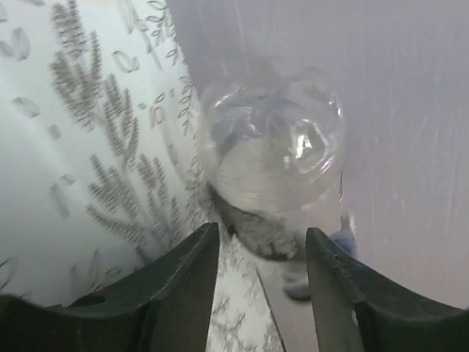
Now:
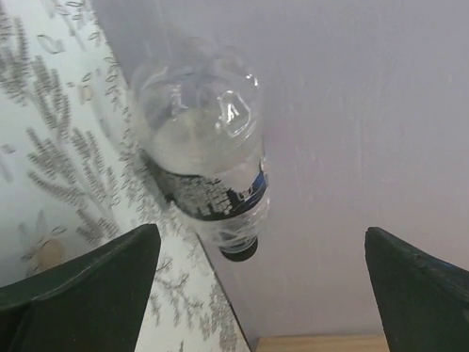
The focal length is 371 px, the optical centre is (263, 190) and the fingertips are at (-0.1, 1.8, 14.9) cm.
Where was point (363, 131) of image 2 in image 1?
[459, 171]
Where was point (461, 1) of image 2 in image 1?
out of view
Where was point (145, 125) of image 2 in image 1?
[211, 151]
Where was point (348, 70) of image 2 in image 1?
[451, 100]
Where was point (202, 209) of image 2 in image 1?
[263, 247]
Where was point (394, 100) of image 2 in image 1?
out of view
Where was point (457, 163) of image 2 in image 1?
out of view
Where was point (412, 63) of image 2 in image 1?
out of view
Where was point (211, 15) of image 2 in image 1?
[296, 33]
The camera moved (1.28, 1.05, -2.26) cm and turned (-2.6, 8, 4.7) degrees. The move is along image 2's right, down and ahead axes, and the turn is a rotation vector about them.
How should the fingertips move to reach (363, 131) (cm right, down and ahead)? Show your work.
In image 1: (459, 171)
Lens distortion: small
Without the rotation = (459, 171) rotated by (2.6, -8, -4.7) degrees = (395, 143)
Disparity in x = 395 - 363 = 32 px
Pixels from centre = 395 - 263 = 132 px
Depth = (focal length * move right - pixels from centre * move ahead) / disparity = (371 * 1.28 - 132 * (-2.26)) / 32 = (474.88 - (-298.32)) / 32 = 773.2 / 32 = 24.2 cm
Right of the camera = (x - centre x) * depth / focal length = (363 - 263) * 24.2 / 371 = 6.5 cm
Down from the camera = (y - centre y) * depth / focal length = (131 - 190) * 24.2 / 371 = -3.8 cm
Offset = (right, down, depth) - fingertips = (6.5, -3.8, 24.2) - (-0.1, 1.8, 14.9) = (6.6, -5.6, 9.3) cm
Between the fingers? no
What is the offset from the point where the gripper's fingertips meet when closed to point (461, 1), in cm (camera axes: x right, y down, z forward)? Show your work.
In image 1: out of view, so can't triangulate
Depth: about 18.1 cm
Right of the camera: about 9.8 cm
Down from the camera: about -9.4 cm
Offset = (right, down, depth) - fingertips = (9.8, -9.4, 18.1) - (-0.1, 1.8, 14.9) = (9.9, -11.2, 3.2) cm
Between the fingers? no
